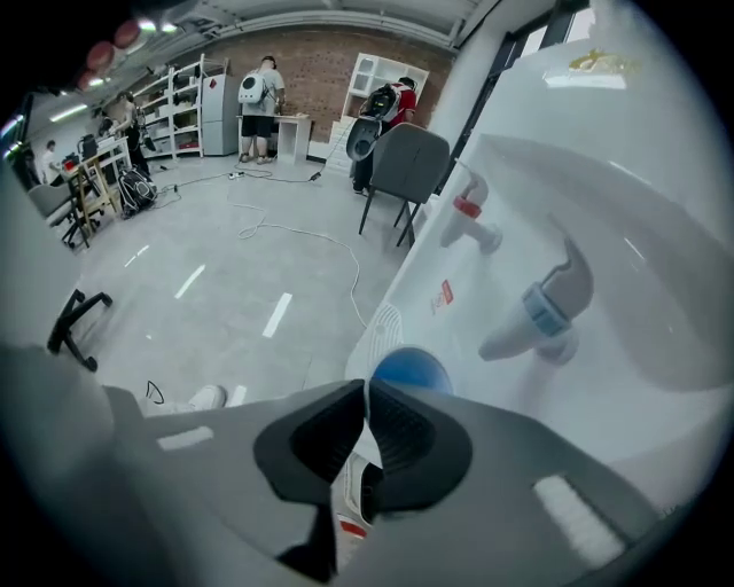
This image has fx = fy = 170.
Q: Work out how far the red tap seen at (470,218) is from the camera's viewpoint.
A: 12.2 centimetres
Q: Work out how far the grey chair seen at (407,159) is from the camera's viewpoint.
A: 80.5 centimetres
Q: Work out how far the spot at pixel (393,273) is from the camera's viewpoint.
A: 114.0 centimetres
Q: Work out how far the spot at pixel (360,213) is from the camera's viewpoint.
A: 159.8 centimetres
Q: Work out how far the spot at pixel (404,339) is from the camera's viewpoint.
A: 27.1 centimetres
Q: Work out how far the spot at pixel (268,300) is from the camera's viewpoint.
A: 75.9 centimetres
